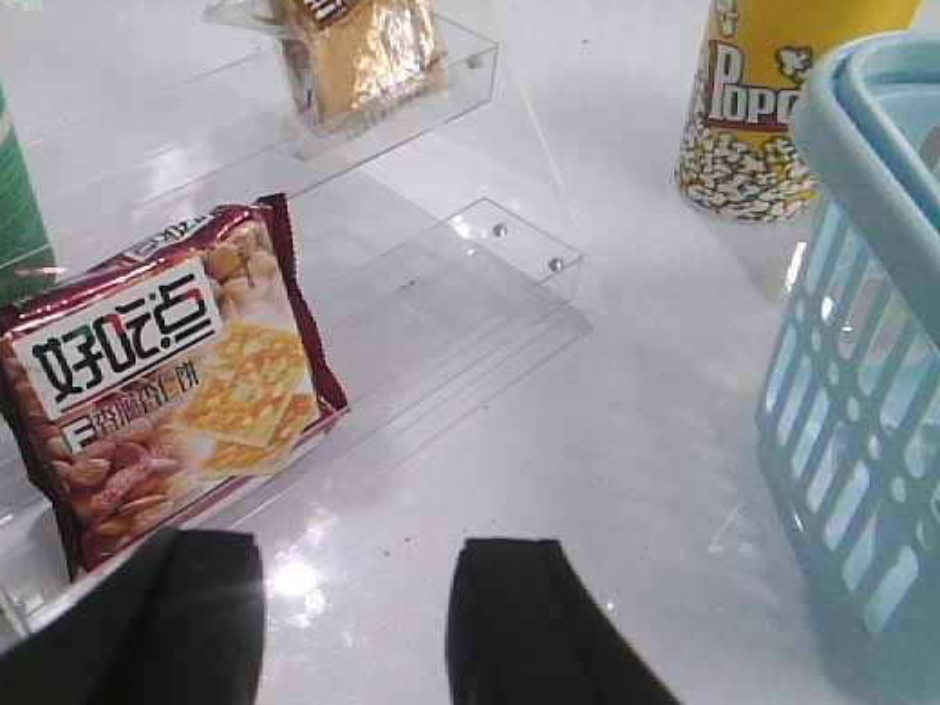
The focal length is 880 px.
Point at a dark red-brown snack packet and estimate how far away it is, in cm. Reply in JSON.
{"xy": [163, 380], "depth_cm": 36.2}
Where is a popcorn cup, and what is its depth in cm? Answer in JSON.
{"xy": [742, 169], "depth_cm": 55.1}
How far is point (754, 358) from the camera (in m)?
0.493
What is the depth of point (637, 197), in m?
0.599
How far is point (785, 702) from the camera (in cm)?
36.0
